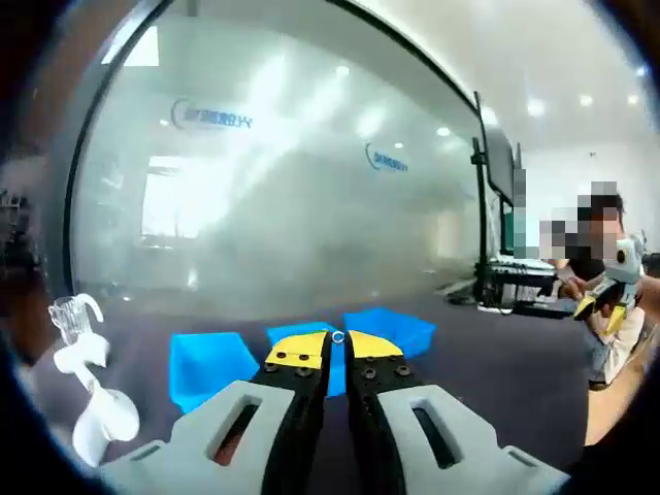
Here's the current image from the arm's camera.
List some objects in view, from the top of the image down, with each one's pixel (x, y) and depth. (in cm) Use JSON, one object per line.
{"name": "black monitor", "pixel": [500, 160], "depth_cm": 64.8}
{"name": "black monitor", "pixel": [506, 217], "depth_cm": 113.1}
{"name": "blue plastic bin", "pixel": [411, 334], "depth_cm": 39.9}
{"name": "blue plastic bin", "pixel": [201, 365], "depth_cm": 25.6}
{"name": "blue plastic bin", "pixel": [336, 385], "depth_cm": 24.4}

